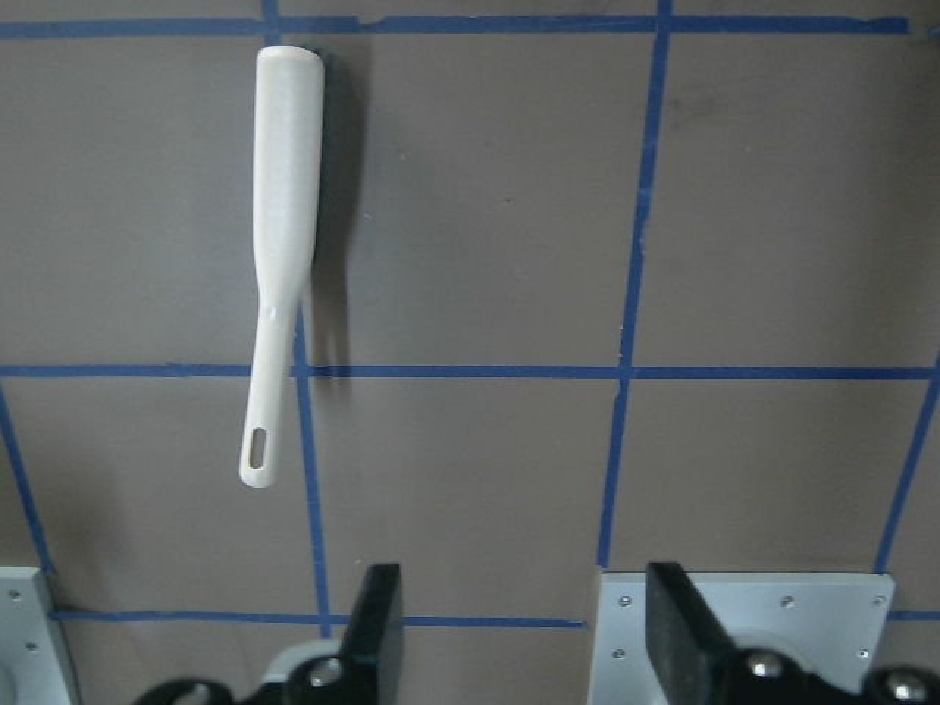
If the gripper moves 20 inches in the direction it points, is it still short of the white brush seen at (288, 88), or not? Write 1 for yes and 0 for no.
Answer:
0
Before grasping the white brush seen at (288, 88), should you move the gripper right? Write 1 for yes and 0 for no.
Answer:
0
